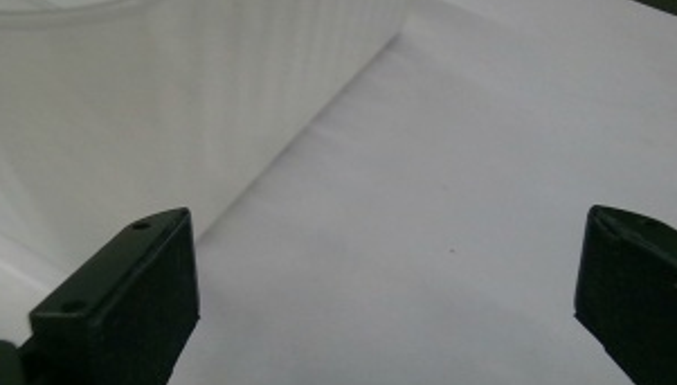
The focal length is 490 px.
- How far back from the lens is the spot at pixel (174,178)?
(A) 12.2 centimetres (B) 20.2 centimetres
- A
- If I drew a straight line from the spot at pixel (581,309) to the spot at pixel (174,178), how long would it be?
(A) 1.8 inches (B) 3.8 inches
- B
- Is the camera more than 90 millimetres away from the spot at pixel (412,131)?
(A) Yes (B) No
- A
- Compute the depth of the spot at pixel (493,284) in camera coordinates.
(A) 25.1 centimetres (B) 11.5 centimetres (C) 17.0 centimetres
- C
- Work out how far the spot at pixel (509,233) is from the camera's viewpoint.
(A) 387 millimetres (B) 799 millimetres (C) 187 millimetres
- C
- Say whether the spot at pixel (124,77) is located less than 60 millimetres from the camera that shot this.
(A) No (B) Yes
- A
